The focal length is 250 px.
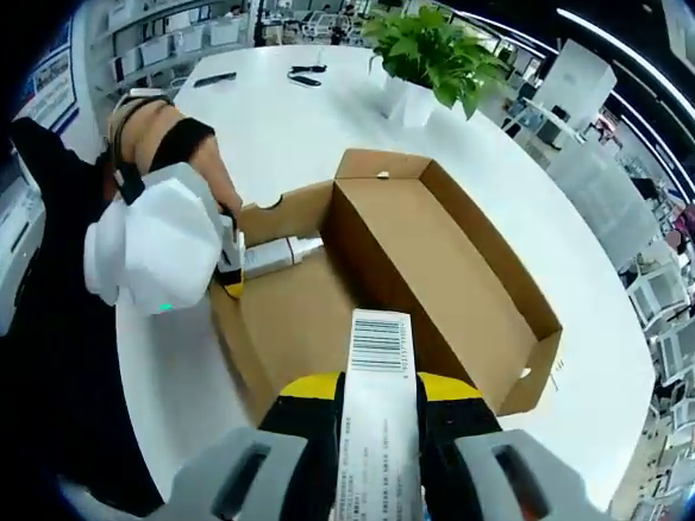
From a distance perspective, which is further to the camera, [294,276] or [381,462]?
[294,276]

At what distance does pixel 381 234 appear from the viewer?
0.24m

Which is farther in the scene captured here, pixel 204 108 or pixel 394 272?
pixel 204 108

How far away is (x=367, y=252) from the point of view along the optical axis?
10.24 inches

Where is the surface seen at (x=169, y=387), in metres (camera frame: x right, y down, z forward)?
(-0.206, 0.141, 0.205)

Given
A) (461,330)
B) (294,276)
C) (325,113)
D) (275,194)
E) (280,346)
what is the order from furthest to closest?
(325,113), (275,194), (294,276), (280,346), (461,330)

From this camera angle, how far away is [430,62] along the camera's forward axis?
0.39 meters

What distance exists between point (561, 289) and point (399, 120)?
551 mm

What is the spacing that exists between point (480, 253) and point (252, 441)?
1.031 ft

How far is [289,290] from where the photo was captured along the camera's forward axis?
0.29 metres

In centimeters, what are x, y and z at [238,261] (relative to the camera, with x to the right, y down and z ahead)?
(-9.8, 0.0, 21.0)

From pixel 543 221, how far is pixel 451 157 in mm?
283

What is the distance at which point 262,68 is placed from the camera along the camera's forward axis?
0.73 metres

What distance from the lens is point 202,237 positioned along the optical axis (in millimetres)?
129

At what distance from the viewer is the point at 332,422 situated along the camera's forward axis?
0.07 m

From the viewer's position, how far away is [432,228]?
0.922 feet

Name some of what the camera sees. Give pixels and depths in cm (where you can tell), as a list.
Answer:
- potted green plant (429, 44)
- white packet (377, 364): 10.1 cm
- round white table (314, 114): 53.1 cm
- open brown shoe box (298, 317): 27.5 cm
- white bottle (275, 255): 28.0 cm

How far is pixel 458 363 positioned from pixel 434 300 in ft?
0.20
